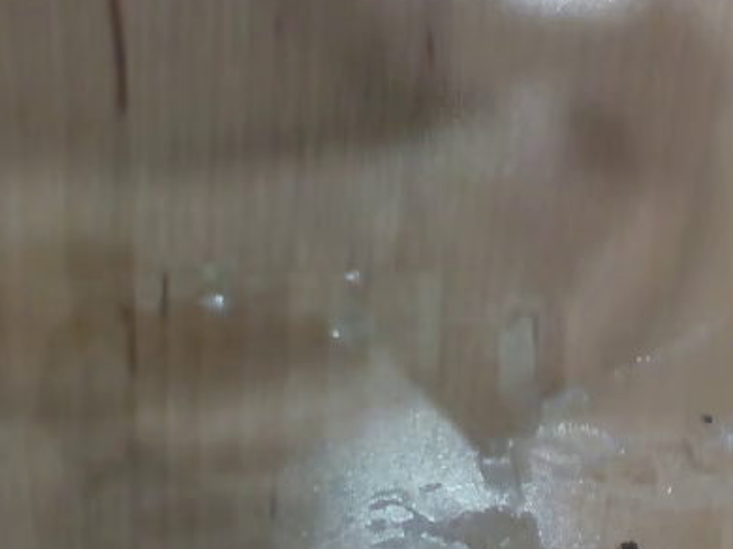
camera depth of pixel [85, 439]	0.159 metres
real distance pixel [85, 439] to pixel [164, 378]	0.014 metres
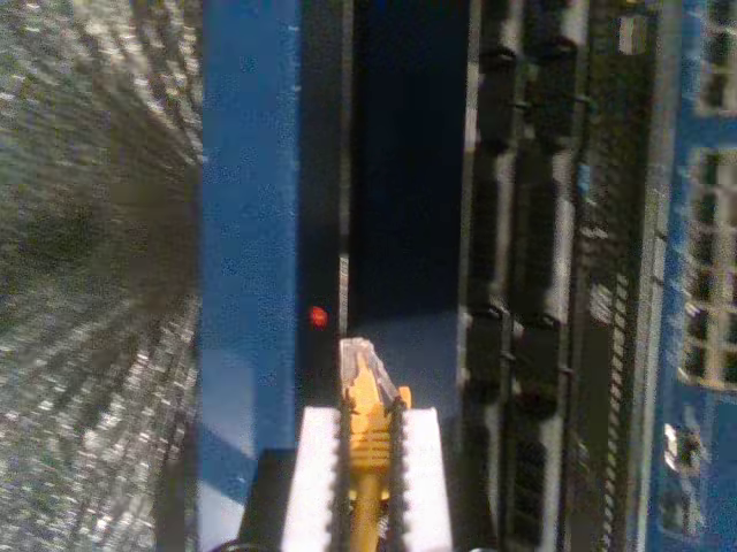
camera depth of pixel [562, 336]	0.285 metres
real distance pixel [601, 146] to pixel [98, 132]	0.206 metres
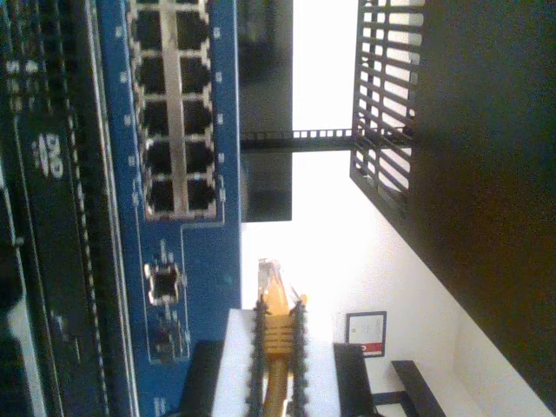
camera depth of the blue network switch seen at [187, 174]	0.192 metres
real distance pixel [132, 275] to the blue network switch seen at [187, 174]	0.044 metres
